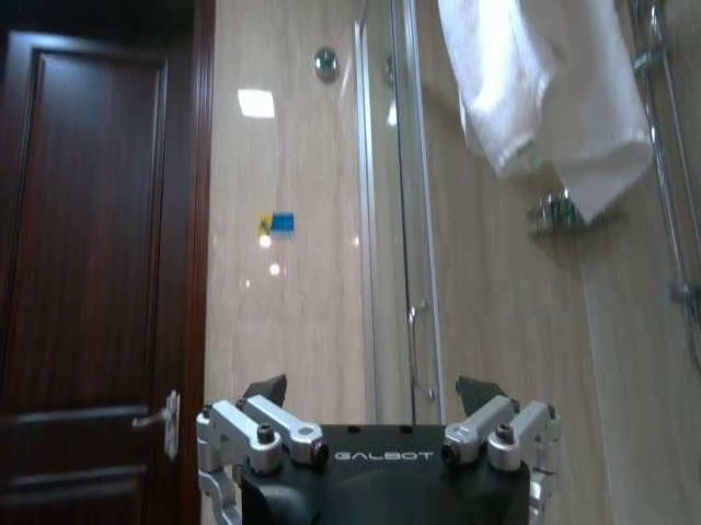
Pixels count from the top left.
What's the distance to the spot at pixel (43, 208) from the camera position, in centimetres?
114.1 centimetres

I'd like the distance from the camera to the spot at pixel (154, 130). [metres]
1.247 metres

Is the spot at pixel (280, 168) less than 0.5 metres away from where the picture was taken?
No

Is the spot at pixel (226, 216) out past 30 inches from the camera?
Yes

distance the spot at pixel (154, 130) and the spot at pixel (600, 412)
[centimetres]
172.7 centimetres

